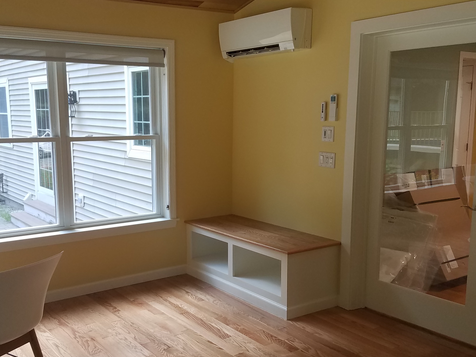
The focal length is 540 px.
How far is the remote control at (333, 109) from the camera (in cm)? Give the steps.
Edges: (333, 94), (332, 121)
Real size across the view ≈ 20.2 cm
Size in pixels = √((333 − 332)² + (121 − 94)²) = 27 px
Depth = focal length × real size / size in pixels = 540 × 20.2 / 27 = 404.0 cm
